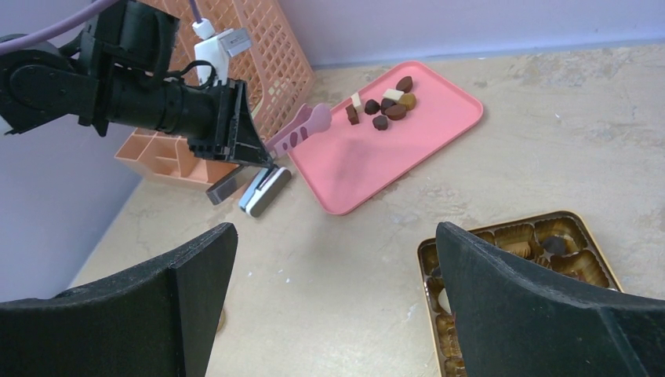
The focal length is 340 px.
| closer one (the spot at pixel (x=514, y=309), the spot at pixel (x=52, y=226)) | spot at pixel (x=514, y=309) |
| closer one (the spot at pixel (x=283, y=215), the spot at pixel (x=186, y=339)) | spot at pixel (x=186, y=339) |
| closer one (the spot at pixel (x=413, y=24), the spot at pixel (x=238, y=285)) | spot at pixel (x=238, y=285) |
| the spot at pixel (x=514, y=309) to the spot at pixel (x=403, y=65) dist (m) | 0.642 |
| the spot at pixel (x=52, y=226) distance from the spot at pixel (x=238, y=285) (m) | 0.462 |
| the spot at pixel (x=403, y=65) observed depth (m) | 0.656 |
